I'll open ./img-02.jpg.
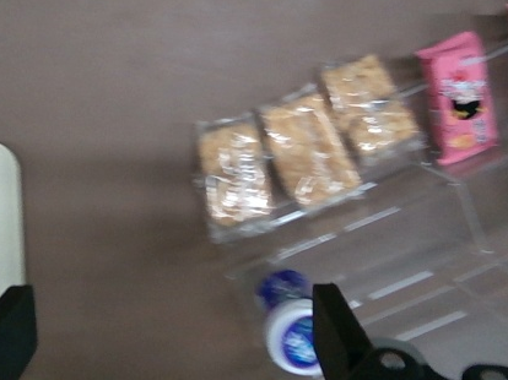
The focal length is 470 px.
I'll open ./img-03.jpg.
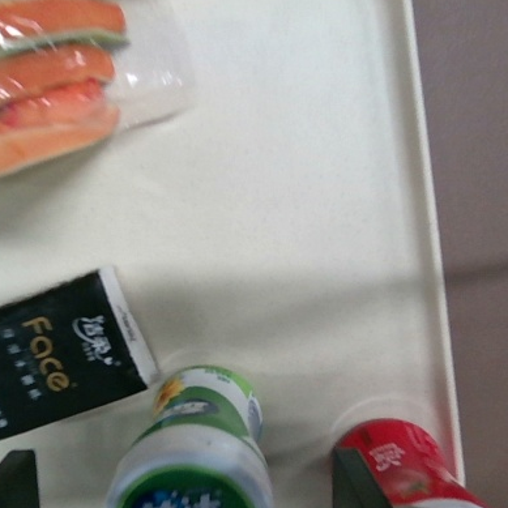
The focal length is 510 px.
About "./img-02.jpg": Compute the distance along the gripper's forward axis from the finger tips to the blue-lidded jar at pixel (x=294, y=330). approx. 18.8 cm
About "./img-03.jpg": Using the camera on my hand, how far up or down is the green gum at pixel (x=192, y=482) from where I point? down by 0.5 cm
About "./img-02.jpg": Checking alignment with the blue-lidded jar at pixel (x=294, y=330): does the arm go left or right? right
